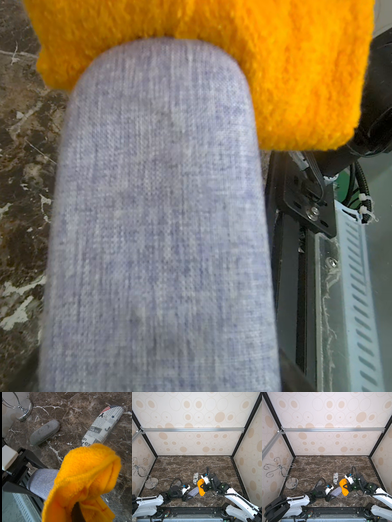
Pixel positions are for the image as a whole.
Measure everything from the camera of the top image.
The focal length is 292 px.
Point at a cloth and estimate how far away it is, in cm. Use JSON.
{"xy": [194, 9], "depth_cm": 8.4}
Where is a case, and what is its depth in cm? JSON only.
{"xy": [159, 243], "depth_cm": 7.3}
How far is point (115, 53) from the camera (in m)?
0.090
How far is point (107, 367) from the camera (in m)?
0.067
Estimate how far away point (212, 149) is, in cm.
7.9
